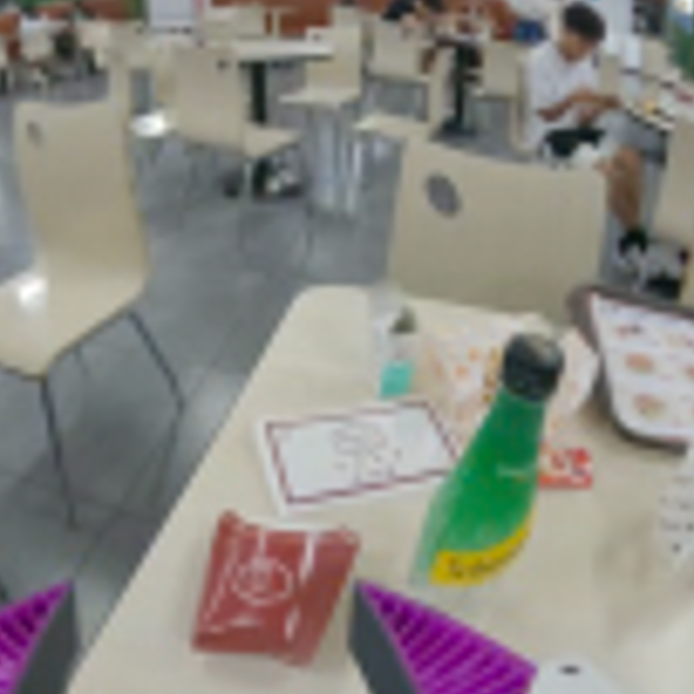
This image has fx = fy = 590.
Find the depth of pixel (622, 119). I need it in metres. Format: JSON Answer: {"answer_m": 2.212}
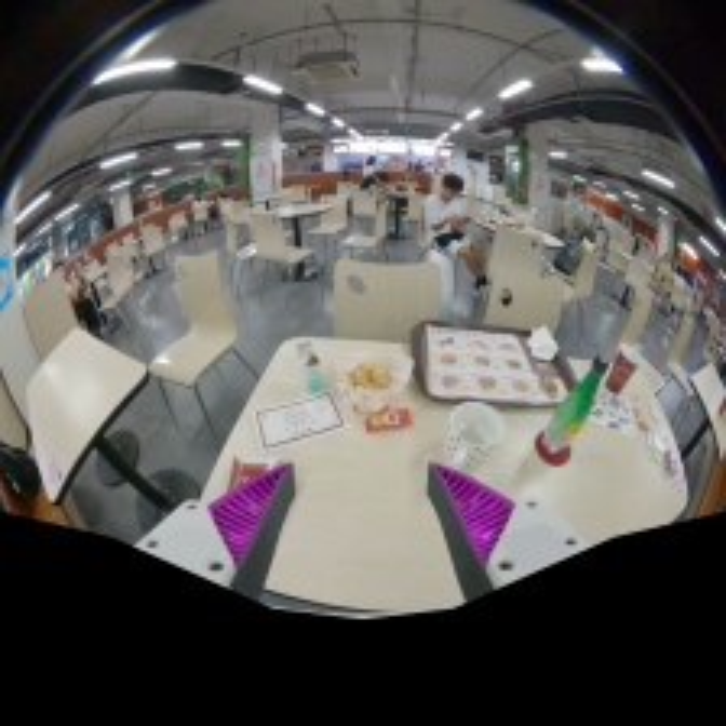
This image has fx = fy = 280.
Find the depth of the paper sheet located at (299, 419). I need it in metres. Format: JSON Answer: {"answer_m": 0.525}
